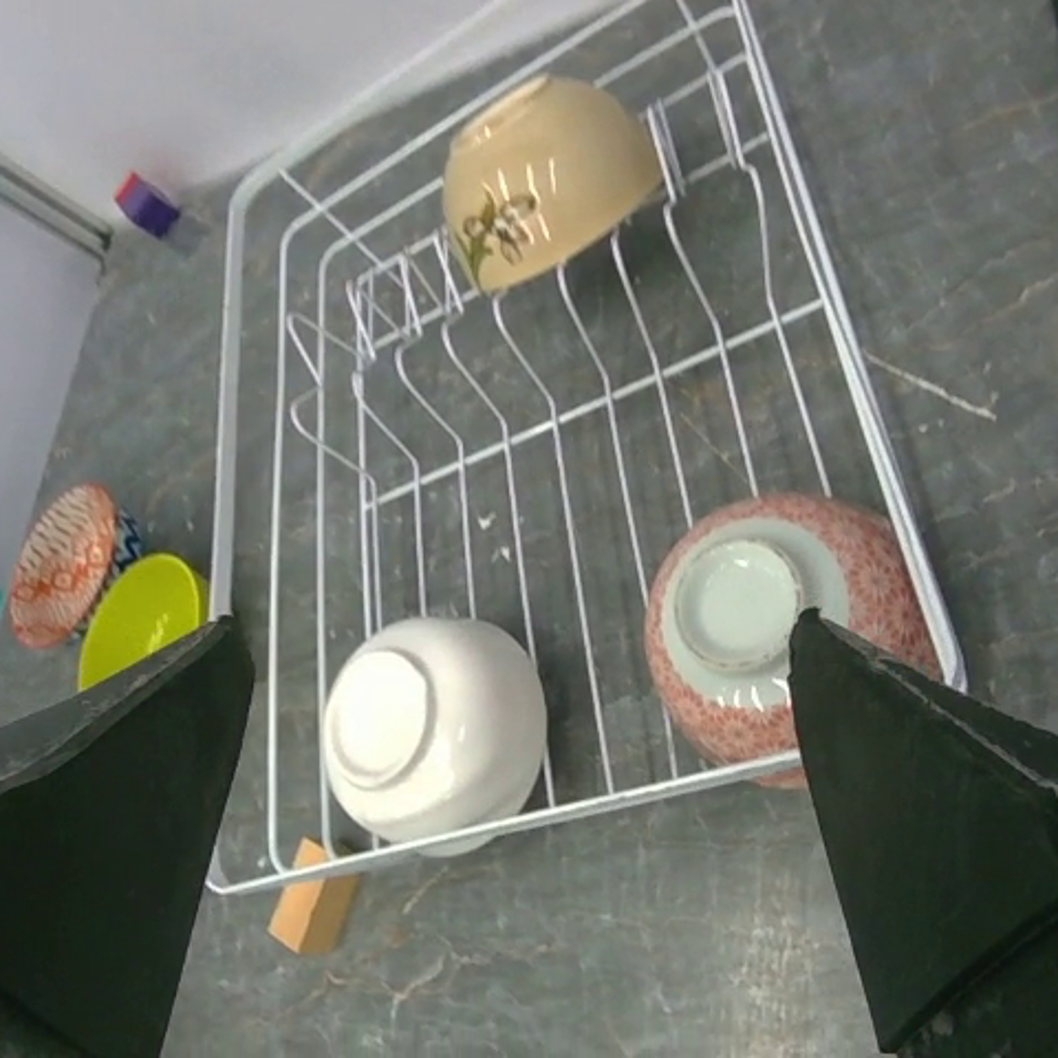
Input: Suppose a robot must pull the pink-red patterned bowl near (787, 552), not push it, so it ends up further off-centre in the image. Which side of the pink-red patterned bowl near (787, 552) should the gripper hold, left or right?
Output: right
Input: A puck slides from the pink-red patterned bowl near (787, 552) horizontally toward the right border of the image. Will it go over the image's central vertical line?
Output: no
Input: Suppose the arm on whichever side of the frame is closer handles the lime-green bowl near (150, 611). Is that the left-side arm?
Output: yes
